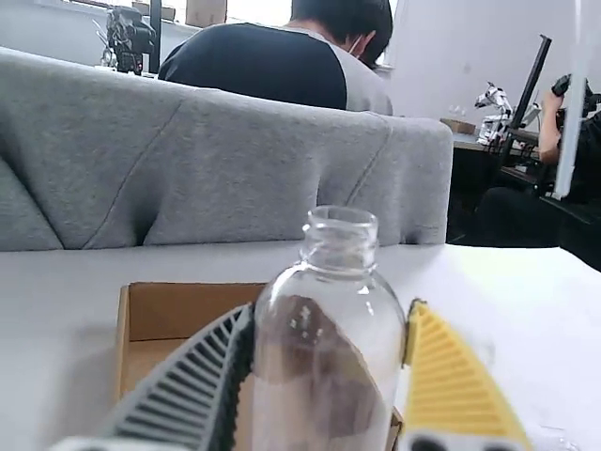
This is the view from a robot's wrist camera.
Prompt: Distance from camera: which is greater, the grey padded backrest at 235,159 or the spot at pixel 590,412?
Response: the grey padded backrest at 235,159

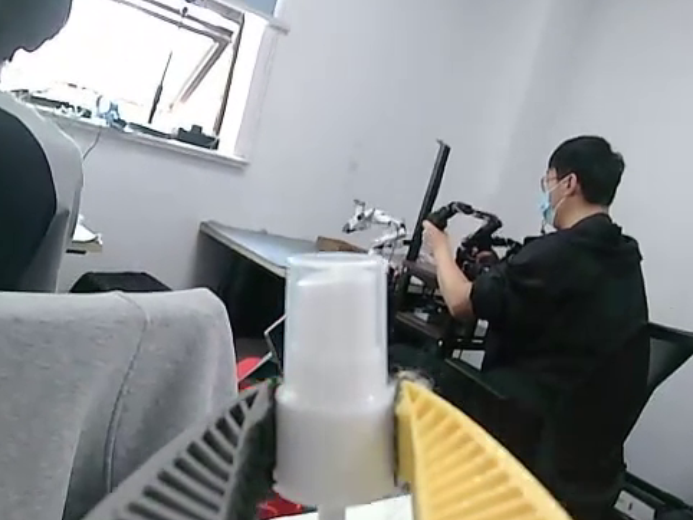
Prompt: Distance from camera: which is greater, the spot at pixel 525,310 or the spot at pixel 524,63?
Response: the spot at pixel 524,63

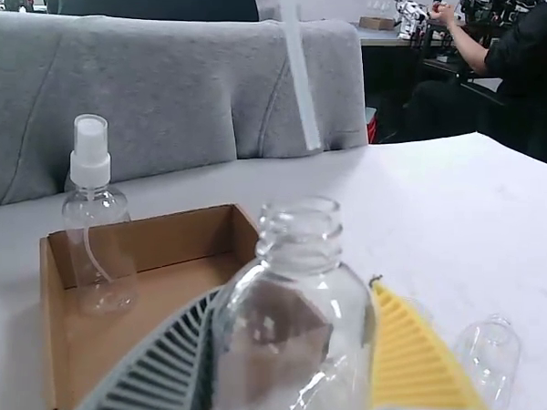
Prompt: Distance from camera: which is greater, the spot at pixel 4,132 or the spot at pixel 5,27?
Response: the spot at pixel 4,132

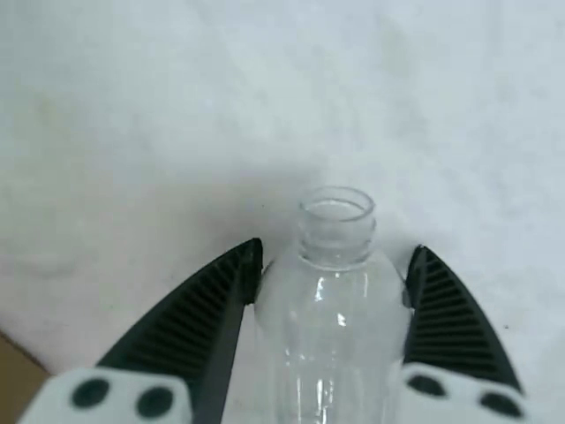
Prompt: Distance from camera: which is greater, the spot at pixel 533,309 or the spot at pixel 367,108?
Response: the spot at pixel 533,309

